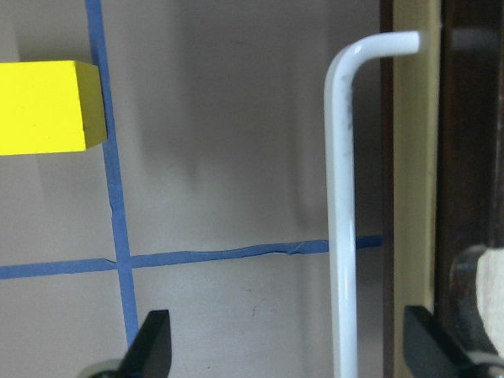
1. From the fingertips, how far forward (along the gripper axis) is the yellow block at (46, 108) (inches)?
About 2.7in
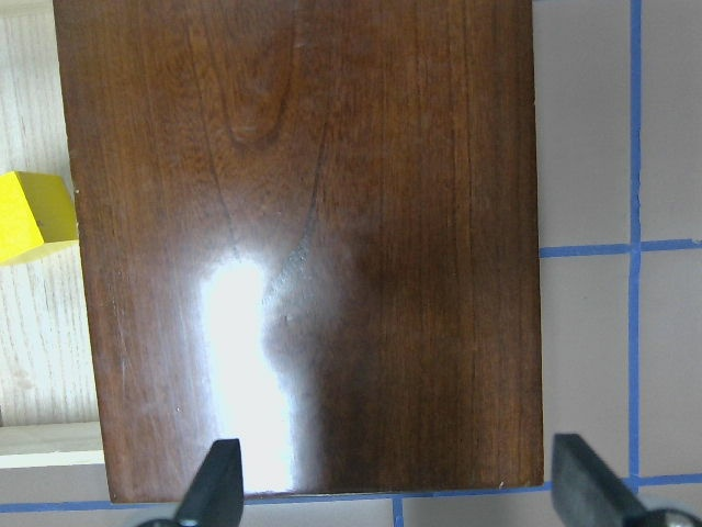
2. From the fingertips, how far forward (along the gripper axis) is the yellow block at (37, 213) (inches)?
About 7.0in
